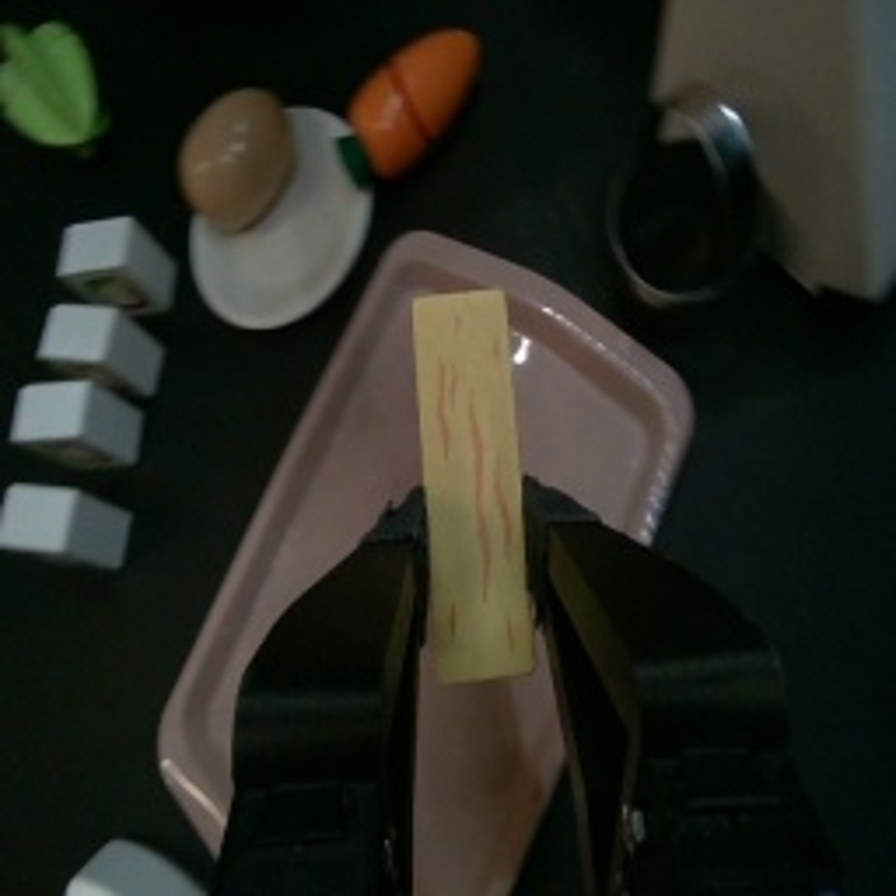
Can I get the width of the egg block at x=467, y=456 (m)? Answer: About 0.022 m, judging by the image.
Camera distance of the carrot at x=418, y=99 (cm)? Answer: The carrot at x=418, y=99 sits about 26.4 cm away.
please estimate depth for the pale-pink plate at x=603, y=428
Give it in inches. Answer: Roughly 9.2 in from the viewpoint.
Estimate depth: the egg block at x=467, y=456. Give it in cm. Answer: 12.9 cm from the camera.
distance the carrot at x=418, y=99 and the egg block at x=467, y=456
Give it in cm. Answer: Straight line: 18.6 cm.
